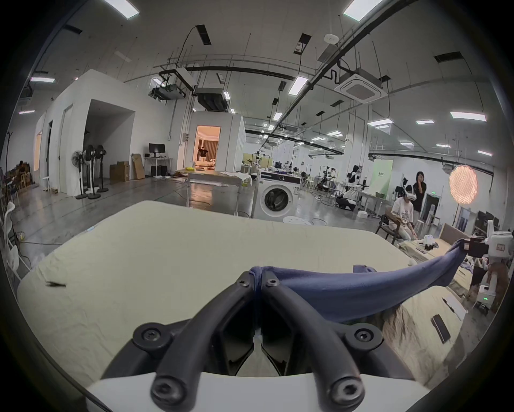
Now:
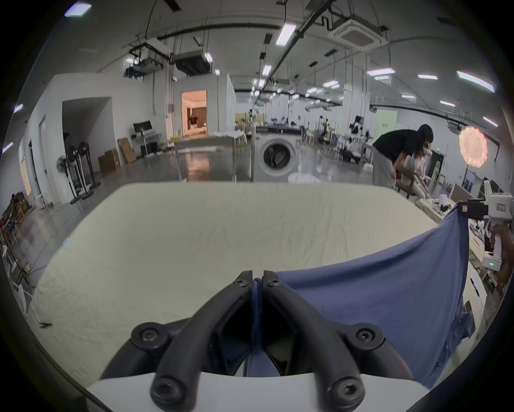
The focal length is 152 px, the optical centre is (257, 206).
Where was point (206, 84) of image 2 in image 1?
[220, 121]
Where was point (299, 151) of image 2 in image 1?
[297, 197]
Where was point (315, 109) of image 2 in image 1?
[318, 156]
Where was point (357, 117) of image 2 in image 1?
[355, 167]
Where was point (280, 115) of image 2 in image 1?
[285, 160]
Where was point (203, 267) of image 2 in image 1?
[217, 267]
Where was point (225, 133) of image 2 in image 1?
[234, 174]
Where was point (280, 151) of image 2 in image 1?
[280, 195]
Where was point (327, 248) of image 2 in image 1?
[304, 268]
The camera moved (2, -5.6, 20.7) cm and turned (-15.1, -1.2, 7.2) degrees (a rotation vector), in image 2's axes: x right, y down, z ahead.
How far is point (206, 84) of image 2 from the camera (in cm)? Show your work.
In image 1: (220, 121)
Lens distortion: too large to triangulate
Depth by eye ≈ 462.7 cm
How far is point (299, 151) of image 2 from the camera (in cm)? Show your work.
In image 1: (297, 197)
Lens distortion: small
Without the rotation = (297, 197) rotated by (15.1, 1.2, -7.2) degrees = (299, 149)
Shift in y = 149 - 151 = -2 px, too small to triangulate
Depth by eye ≈ 179.9 cm
